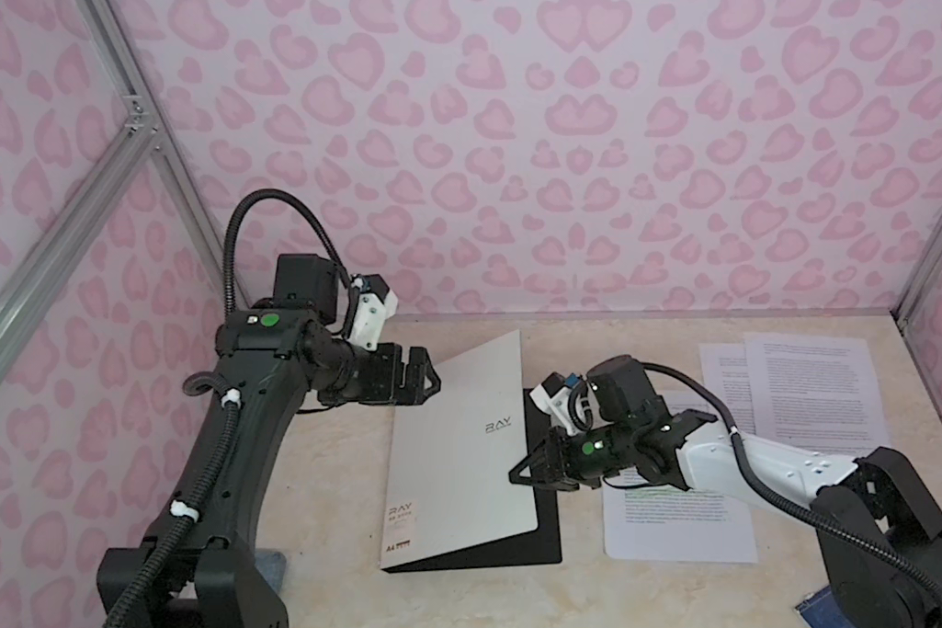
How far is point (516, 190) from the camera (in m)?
1.075
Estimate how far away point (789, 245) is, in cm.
115.4
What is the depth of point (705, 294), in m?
1.237
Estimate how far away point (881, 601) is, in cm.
51.9
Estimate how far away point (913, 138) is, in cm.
101.0
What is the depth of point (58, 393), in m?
0.797
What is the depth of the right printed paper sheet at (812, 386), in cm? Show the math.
Actual size ≈ 21.7 cm
Edges: (746, 386), (879, 386)
Size in pixels = 879 − 746 = 133 px
Focal length ≈ 690 px
Distance = focal length × actual size ÷ size in pixels = 690 × 21.7 ÷ 133 = 112.6 cm
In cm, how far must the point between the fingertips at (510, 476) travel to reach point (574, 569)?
16.5
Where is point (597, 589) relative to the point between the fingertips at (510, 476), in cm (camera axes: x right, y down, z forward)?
11.5, 15.6, 3.5
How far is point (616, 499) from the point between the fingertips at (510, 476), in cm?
19.7
